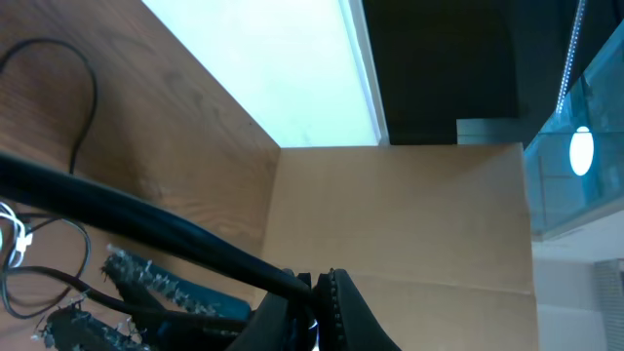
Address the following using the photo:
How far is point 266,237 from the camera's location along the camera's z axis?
41.71 inches

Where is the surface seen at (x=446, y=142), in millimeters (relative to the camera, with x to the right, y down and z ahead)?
(412, -103, 988)

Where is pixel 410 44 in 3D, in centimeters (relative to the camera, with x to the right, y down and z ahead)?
(20.5, -27.8, 66.8)

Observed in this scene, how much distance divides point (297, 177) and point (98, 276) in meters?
0.669

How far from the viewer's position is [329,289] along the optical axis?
0.084m

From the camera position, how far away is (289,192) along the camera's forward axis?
3.551ft

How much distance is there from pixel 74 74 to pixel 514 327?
1049mm

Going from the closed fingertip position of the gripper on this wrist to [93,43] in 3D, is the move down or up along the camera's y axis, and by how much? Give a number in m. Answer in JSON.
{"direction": "up", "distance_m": 0.240}

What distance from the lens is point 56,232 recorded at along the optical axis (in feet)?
1.461

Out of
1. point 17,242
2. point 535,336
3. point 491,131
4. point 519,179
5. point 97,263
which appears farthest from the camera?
point 491,131

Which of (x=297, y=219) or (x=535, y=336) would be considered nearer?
(x=535, y=336)

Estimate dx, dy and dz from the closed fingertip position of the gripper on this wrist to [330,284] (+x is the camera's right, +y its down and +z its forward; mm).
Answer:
(5, -4, -9)

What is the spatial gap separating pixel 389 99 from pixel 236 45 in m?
0.427

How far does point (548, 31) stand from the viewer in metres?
0.592

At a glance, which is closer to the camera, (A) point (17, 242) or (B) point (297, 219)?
(A) point (17, 242)

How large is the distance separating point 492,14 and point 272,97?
20.54 inches

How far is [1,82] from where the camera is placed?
15.13 inches

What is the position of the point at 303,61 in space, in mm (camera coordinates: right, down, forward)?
(-23, -249, 690)

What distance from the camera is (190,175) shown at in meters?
0.710

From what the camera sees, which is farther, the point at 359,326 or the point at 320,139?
the point at 320,139

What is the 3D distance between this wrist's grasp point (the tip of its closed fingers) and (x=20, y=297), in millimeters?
510

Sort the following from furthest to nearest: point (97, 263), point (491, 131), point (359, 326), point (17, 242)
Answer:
1. point (491, 131)
2. point (97, 263)
3. point (17, 242)
4. point (359, 326)

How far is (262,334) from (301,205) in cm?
100.0

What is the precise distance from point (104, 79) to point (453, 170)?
88.2cm

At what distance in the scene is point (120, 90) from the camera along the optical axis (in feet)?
1.753

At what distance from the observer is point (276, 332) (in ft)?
0.197

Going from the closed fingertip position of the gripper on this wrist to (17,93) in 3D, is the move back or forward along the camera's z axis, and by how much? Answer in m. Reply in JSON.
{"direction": "forward", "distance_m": 0.303}
